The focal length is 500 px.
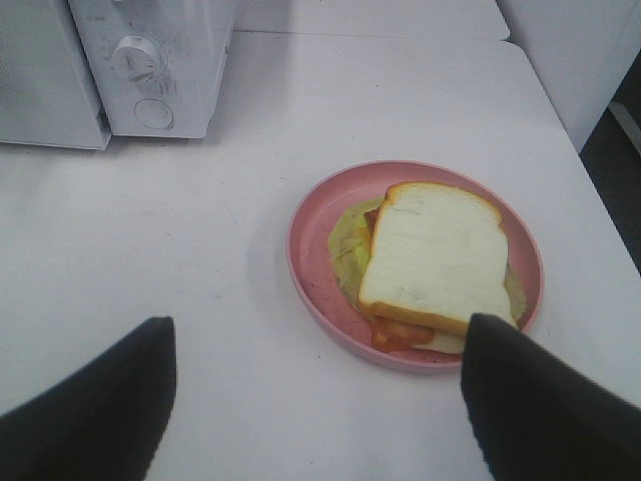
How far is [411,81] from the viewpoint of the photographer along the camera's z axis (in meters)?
0.63

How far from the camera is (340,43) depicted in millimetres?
685

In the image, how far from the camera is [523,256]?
42.7 cm

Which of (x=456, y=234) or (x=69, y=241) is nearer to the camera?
(x=456, y=234)

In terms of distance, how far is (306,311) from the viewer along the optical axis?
0.41 m

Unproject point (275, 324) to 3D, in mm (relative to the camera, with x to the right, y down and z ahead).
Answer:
(-35, 82, 399)

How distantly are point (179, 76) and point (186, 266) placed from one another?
17.3 cm

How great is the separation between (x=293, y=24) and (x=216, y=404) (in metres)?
0.54

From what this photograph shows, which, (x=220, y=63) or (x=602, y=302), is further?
(x=220, y=63)

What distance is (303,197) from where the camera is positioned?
0.45 m

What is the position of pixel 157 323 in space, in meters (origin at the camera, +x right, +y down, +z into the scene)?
(-0.036, 0.022, 0.110)

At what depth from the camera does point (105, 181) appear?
0.49 metres

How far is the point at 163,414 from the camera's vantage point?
110 mm

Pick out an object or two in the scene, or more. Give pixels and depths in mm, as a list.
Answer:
- white-bread sandwich (436, 263): 380 mm

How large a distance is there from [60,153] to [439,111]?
0.42 m

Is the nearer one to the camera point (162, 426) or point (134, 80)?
point (162, 426)

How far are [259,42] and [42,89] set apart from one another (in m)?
0.30

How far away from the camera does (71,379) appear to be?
8.7 cm
